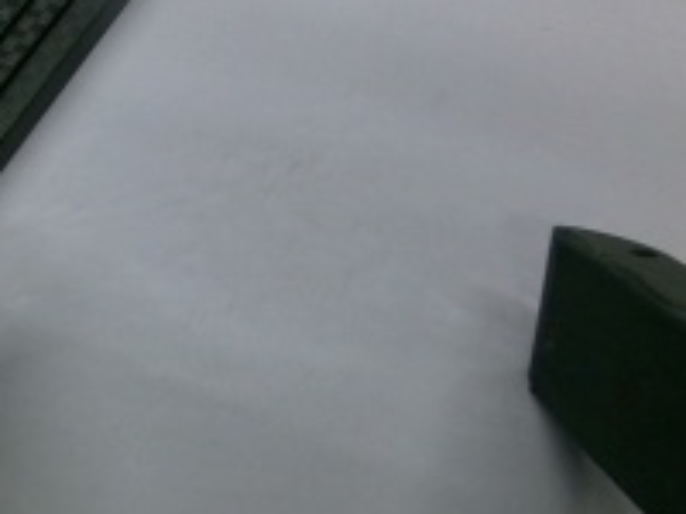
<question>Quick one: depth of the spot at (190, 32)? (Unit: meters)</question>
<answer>0.129 metres.</answer>
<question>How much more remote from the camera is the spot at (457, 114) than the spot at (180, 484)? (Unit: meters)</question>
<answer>0.034 metres.</answer>
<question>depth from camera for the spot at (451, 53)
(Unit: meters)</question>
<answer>0.136 metres.</answer>
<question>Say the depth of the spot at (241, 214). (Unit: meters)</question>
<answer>0.115 metres.</answer>
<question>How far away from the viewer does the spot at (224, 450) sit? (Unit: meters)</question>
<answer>0.099 metres.</answer>
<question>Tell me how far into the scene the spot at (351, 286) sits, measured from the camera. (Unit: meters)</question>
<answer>0.113 metres.</answer>
